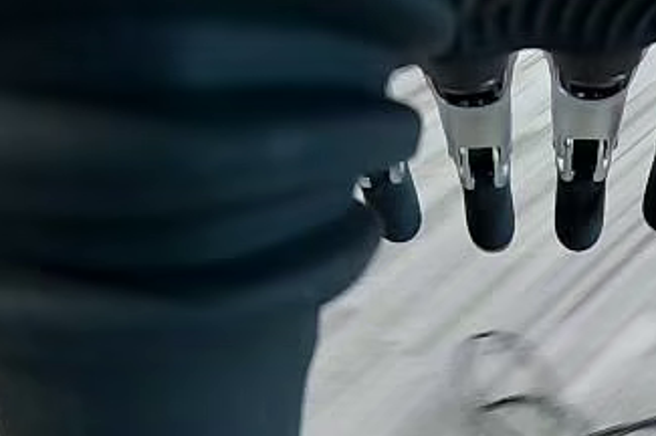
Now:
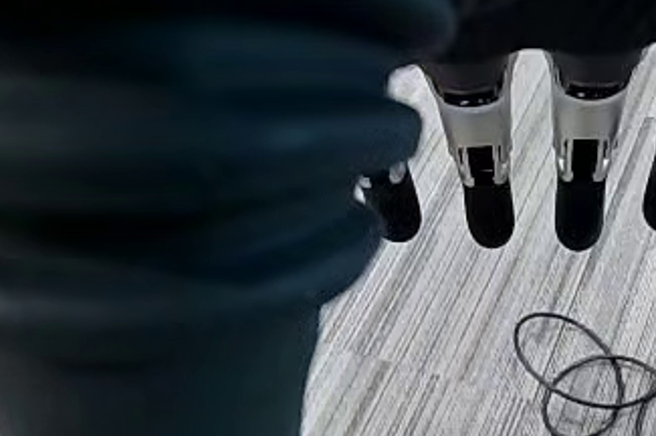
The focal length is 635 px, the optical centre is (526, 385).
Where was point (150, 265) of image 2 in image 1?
on the gripper
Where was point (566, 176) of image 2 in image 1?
on the gripper
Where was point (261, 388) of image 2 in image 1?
on the gripper
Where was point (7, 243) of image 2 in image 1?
on the gripper
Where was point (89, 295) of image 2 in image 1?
on the gripper
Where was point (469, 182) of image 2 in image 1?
on the gripper
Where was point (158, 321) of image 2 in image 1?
on the gripper
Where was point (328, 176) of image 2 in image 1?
on the gripper
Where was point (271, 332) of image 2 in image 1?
on the gripper
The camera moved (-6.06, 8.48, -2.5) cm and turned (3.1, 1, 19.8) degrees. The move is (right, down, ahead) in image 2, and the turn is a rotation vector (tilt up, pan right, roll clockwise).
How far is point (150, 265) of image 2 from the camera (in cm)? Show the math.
In image 1: it moves with the camera, so can't triangulate
Depth by eye ~ 5.1 cm
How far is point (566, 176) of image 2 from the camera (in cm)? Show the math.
In image 1: it moves with the camera, so can't triangulate
Depth by eye ~ 16.9 cm
